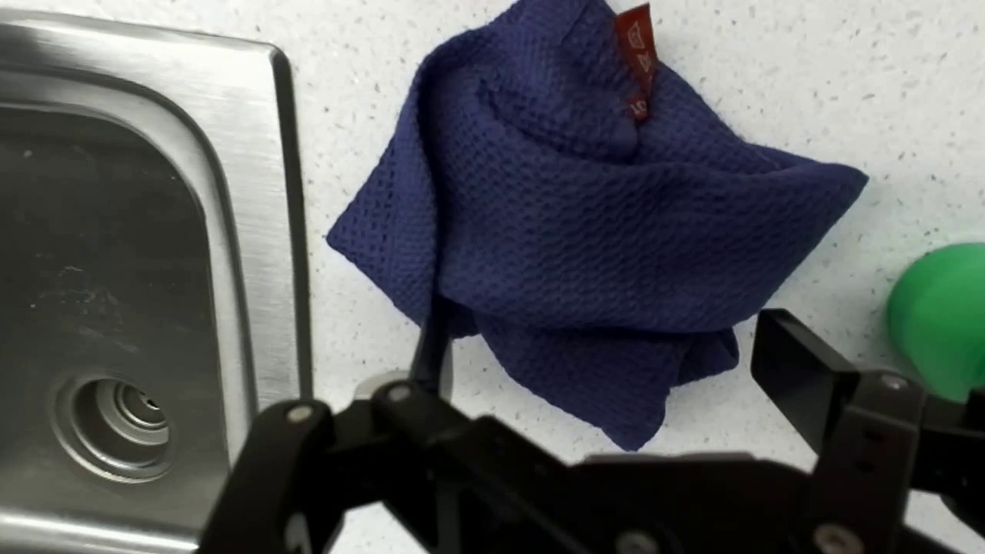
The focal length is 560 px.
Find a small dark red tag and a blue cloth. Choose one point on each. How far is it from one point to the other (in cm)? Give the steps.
Small dark red tag: at (634, 28), depth ~ 19.0 cm
Blue cloth: at (606, 233), depth ~ 19.2 cm
Difference across the image ~ 7.0 cm
Depth difference = 19.2 - 19.0 = 0.2 cm
Total distance = sqrt(difference across the image**2 + depth difference**2) = sqrt(7.0**2 + 0.2**2) = 7.0 cm
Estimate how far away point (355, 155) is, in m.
0.243
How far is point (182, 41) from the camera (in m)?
0.229
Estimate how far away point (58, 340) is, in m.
0.442
